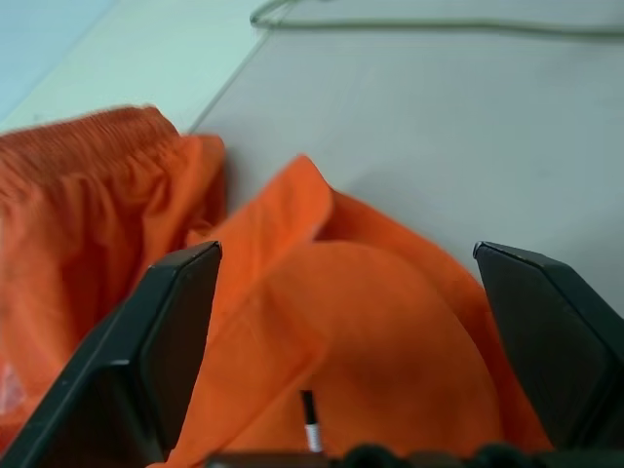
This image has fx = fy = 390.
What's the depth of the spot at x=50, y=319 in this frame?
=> 15.2 centimetres
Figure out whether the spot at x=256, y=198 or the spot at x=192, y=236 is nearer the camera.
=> the spot at x=256, y=198
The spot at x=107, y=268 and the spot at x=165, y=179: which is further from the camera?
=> the spot at x=165, y=179
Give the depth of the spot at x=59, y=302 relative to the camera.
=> 15.4 centimetres
